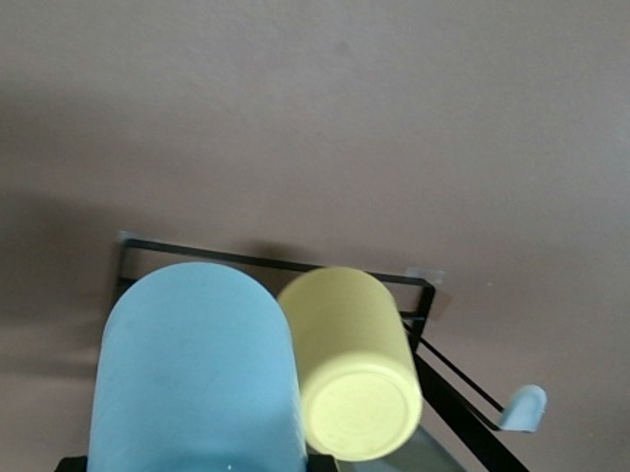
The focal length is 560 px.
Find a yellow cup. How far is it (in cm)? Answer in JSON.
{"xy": [348, 369], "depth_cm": 25.4}
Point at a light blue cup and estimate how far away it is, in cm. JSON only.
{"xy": [194, 438], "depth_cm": 13.0}
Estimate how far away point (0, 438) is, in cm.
39.7
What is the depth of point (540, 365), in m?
0.48
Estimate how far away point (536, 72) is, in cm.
38.4
